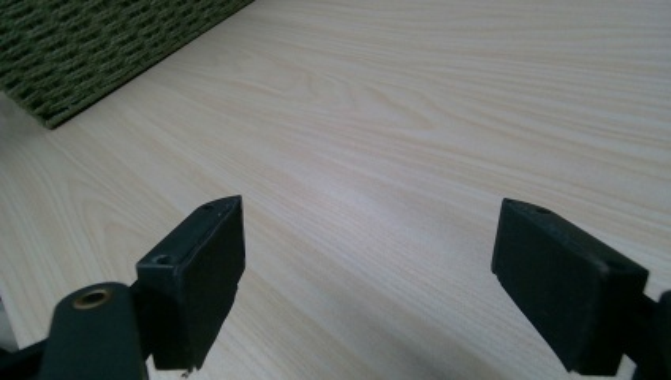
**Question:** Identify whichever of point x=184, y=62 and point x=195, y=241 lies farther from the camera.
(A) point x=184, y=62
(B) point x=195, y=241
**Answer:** (A)

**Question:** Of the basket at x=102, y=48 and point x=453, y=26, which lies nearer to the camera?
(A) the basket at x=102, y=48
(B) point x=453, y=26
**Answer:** (B)

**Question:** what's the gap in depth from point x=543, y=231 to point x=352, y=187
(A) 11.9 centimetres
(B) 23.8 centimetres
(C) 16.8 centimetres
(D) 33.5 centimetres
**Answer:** (A)

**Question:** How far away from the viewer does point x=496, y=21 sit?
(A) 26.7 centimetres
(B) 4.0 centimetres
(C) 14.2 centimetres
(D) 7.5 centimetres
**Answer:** (A)

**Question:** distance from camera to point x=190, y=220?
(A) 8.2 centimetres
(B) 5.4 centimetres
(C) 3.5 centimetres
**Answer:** (A)

